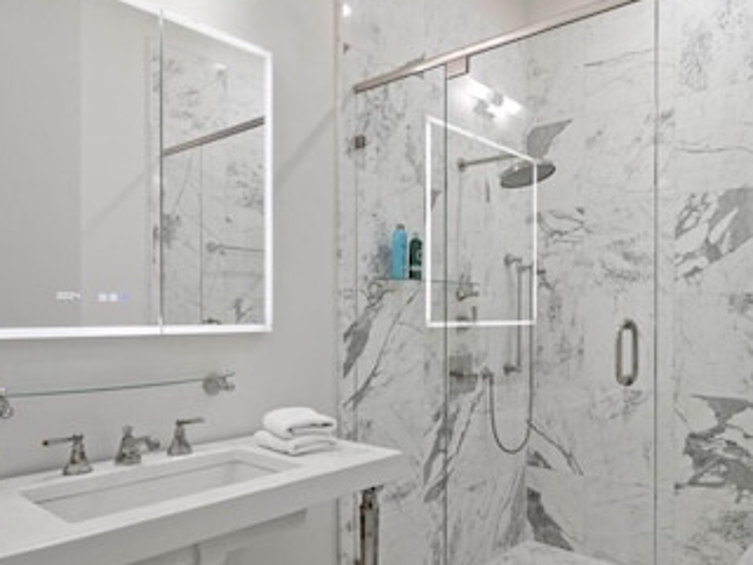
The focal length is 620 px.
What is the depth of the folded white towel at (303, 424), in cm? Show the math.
Endpoints: (261, 422), (336, 422)
True span ≈ 21.3 cm
Span in pixels = 336 - 261 = 75 px
Distance = focal length × true span / span in pixels = 620 × 21.3 / 75 = 176.1 cm
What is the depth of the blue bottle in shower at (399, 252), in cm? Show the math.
Endpoints: (398, 224), (397, 280)
True span ≈ 20.5 cm
Span in pixels = √((398 - 397)² + (280 - 224)²) = 56 px
Distance = focal length × true span / span in pixels = 620 × 20.5 / 56 = 227.0 cm
